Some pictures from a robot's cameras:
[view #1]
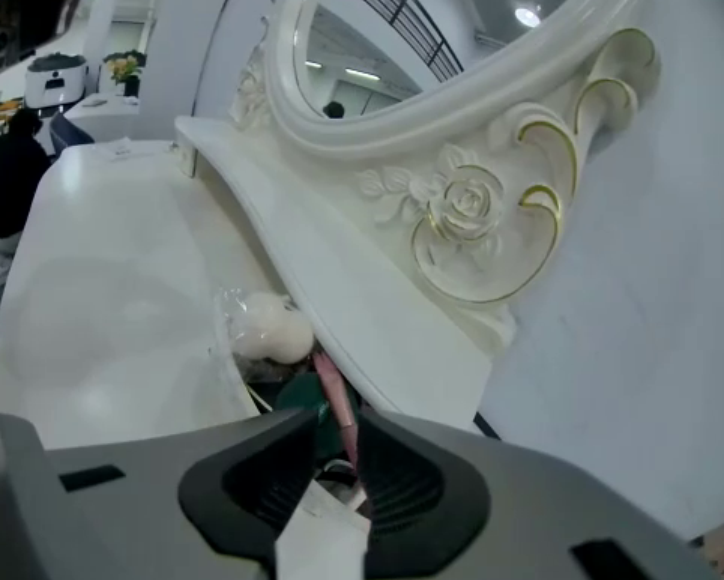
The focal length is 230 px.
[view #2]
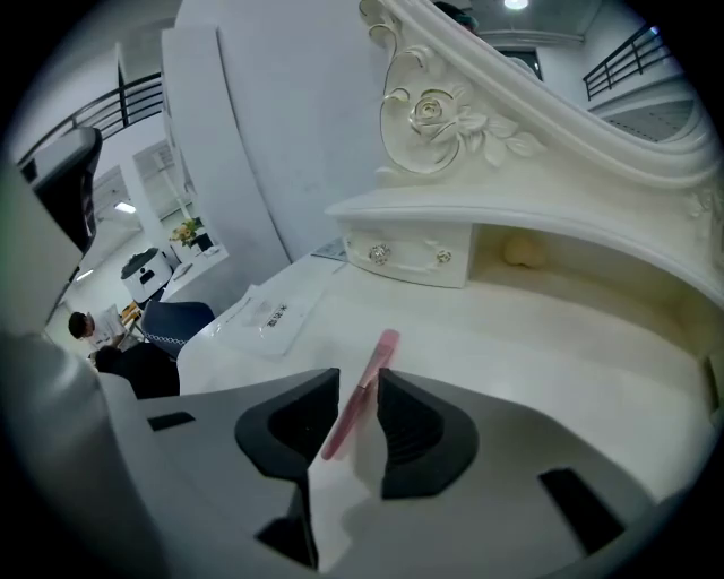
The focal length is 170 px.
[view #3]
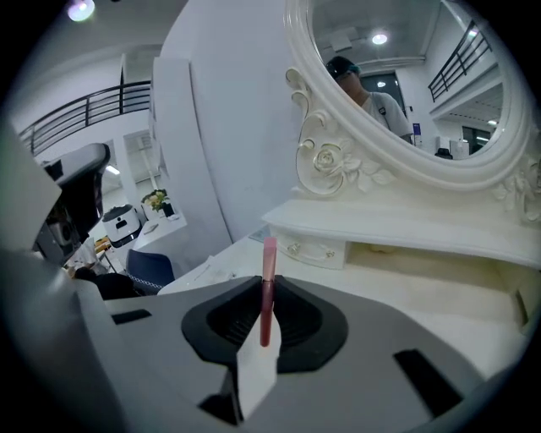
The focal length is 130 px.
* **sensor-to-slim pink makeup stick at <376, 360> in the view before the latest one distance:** 13.5 centimetres
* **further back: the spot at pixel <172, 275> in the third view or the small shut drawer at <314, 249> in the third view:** The spot at pixel <172, 275> in the third view
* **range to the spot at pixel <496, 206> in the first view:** 16.9 centimetres
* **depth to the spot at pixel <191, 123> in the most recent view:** 60.8 centimetres
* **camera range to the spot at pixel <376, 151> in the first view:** 22.3 centimetres
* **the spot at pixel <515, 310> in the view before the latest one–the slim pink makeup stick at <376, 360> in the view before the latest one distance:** 14.3 centimetres
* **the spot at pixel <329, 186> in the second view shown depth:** 39.7 centimetres
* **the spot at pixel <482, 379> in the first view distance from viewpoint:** 18.4 centimetres
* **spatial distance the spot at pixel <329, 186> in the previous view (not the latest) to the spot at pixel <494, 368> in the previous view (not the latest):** 47.1 centimetres
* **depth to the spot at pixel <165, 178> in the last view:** 102.8 centimetres
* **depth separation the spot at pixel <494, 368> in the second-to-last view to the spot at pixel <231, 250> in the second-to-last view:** 51.0 centimetres
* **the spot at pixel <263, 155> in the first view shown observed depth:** 34.8 centimetres
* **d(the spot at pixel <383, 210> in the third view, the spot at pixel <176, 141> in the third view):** 94.6 centimetres
